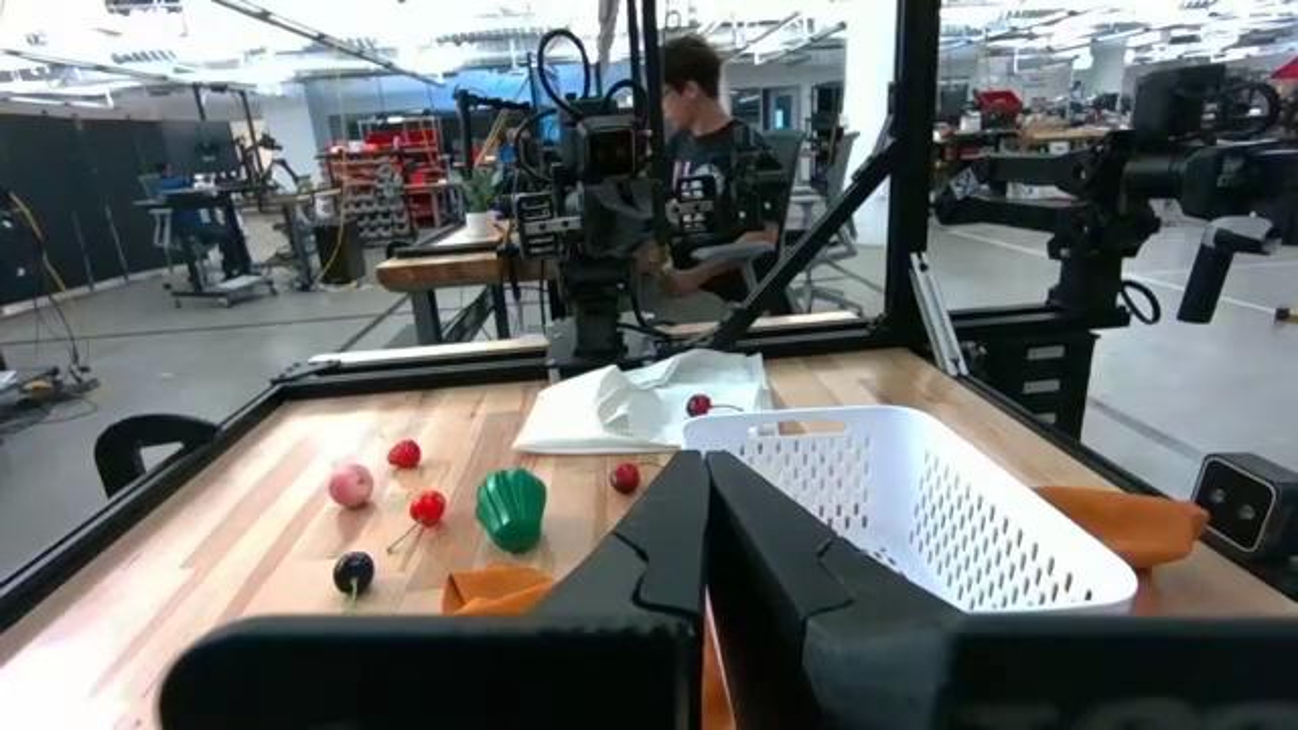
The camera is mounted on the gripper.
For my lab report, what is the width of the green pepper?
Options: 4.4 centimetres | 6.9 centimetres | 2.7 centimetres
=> 4.4 centimetres
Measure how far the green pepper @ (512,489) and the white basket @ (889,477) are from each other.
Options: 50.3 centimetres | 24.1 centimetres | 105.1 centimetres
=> 24.1 centimetres
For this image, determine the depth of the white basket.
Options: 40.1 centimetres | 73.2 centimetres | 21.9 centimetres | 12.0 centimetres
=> 40.1 centimetres
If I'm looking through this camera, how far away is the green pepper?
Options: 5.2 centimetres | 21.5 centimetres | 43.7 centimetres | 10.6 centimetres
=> 43.7 centimetres
